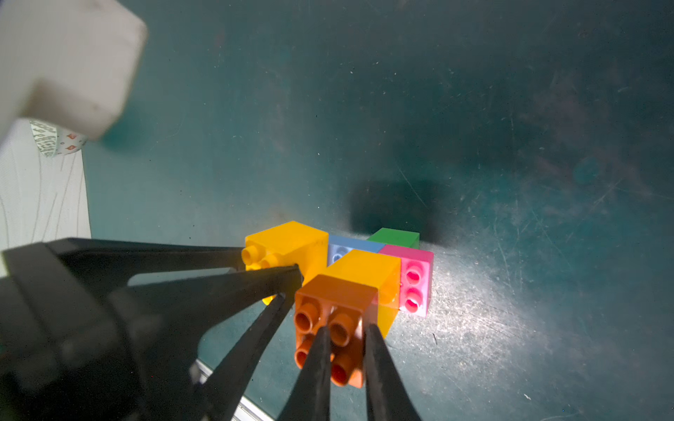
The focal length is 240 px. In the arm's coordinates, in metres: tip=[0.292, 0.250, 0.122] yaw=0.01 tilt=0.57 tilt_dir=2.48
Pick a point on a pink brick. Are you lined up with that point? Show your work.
Pink brick: at (415, 259)
Where the gripper would land: (342, 342)
Offset right in the image: about 0.018 m
Offset up in the image: about 0.021 m
Image right, in the arm's axes = (cos(yaw), sin(yaw)) = (cos(0.01), sin(0.01)) = (1.000, 0.010)
Image up, in the arm's axes = (-sin(yaw), cos(yaw)) = (-0.010, 1.000)
Move = offset right * image right + offset up * image up = 0.018 * (1.000, 0.010) + 0.021 * (-0.010, 1.000) = (0.018, 0.021) m
Goal = tip + move = (0.292, 0.250) + (0.018, 0.021) = (0.310, 0.271) m
Distance to move = sqrt(0.018^2 + 0.021^2) = 0.028 m
Lined up (within 0.02 m)? 0.028 >= 0.02, so no
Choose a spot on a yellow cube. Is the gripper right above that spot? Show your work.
Yellow cube: at (289, 244)
Where the gripper would land: (342, 342)
Offset right in the image: about -0.049 m
Offset up in the image: about 0.025 m
Image right, in the arm's axes = (cos(yaw), sin(yaw)) = (cos(0.01), sin(0.01)) = (1.000, 0.010)
Image up, in the arm's axes = (-sin(yaw), cos(yaw)) = (-0.010, 1.000)
Move = offset right * image right + offset up * image up = -0.049 * (1.000, 0.010) + 0.025 * (-0.010, 1.000) = (-0.049, 0.025) m
Goal = tip + move = (0.292, 0.250) + (-0.049, 0.025) = (0.243, 0.275) m
Distance to move = sqrt((-0.049)^2 + 0.025^2) = 0.055 m
Lined up (within 0.02 m)? 0.055 >= 0.02, so no
